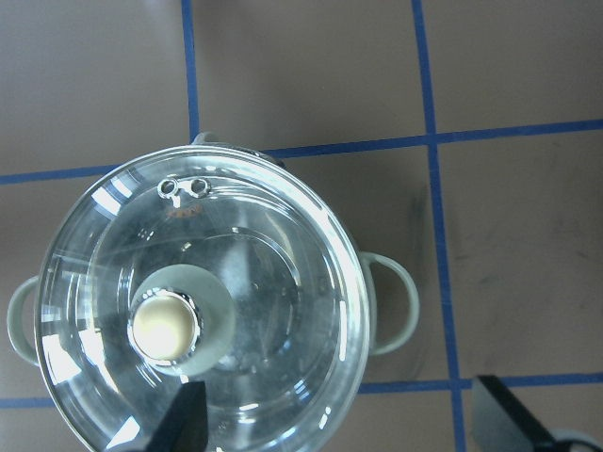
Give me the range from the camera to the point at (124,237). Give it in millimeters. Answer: About 356 millimeters from the camera.
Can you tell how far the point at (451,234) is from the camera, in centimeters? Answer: Somewhere near 42.6 centimeters.
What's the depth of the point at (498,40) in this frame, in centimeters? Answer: Depth: 43.2 centimeters.
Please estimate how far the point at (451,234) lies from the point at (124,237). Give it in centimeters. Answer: 29.9 centimeters
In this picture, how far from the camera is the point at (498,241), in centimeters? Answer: Estimated at 42.1 centimeters.
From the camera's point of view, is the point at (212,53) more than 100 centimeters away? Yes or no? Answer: No
